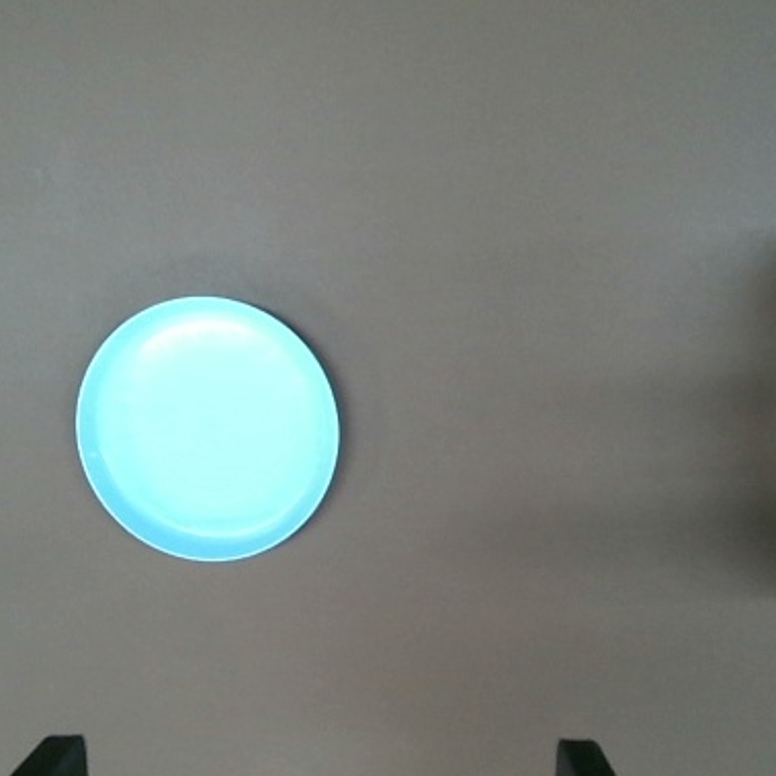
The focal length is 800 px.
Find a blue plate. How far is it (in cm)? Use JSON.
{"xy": [207, 408], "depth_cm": 55.8}
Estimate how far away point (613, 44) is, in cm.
49.9
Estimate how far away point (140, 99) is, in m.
0.52
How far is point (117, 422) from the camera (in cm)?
56.3
